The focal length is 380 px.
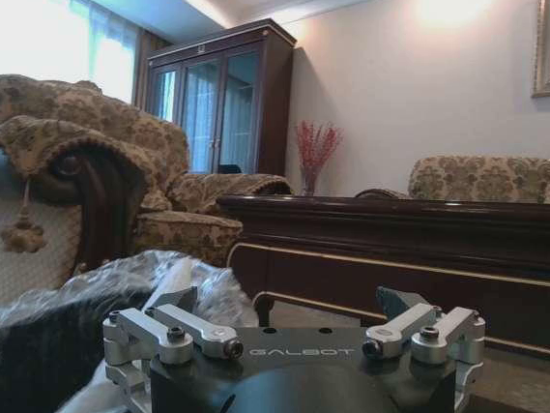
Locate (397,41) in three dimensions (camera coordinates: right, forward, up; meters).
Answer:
(0.938, 2.898, 1.264)

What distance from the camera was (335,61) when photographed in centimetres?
317.9

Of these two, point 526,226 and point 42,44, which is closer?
point 526,226

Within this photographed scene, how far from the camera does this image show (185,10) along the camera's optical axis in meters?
3.453

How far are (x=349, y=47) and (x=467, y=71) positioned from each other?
95.6cm

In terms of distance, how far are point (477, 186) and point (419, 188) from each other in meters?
0.329

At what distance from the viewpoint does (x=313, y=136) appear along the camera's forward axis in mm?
3051

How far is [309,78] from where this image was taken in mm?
3304

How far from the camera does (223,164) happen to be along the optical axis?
3307mm

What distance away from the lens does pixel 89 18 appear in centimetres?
361.6

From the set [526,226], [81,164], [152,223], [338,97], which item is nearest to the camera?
[526,226]

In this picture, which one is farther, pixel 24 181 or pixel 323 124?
pixel 323 124

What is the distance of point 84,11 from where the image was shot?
3.573 m

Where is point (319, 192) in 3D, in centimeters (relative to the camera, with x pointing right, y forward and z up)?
(36.4, 313.1, 11.0)

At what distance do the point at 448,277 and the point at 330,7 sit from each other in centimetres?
323.9

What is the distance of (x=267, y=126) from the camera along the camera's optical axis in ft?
10.242

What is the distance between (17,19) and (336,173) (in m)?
2.941

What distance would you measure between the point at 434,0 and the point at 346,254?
2829mm

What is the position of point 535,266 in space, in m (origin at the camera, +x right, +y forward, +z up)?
(0.359, 0.523, -0.083)

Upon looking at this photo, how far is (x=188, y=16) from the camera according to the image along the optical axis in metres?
3.591

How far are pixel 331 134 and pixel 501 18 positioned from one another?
1.361 metres

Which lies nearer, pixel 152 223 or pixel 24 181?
pixel 24 181

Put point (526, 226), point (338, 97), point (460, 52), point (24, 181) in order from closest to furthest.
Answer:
point (526, 226)
point (24, 181)
point (460, 52)
point (338, 97)
